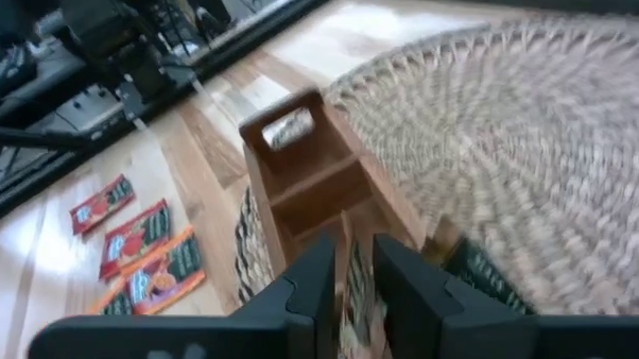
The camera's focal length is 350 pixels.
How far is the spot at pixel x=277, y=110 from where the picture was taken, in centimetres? About 26.3 cm from the camera.
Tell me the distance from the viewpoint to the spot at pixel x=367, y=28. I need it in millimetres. Depth: 470 mm.
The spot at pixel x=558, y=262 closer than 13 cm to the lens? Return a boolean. false
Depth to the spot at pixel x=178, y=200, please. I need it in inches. Depth: 14.1 in.
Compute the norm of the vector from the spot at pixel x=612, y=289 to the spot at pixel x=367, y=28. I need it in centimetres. They're about 41.0 cm apart.
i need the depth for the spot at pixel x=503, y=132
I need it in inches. Maybe 9.7 in.
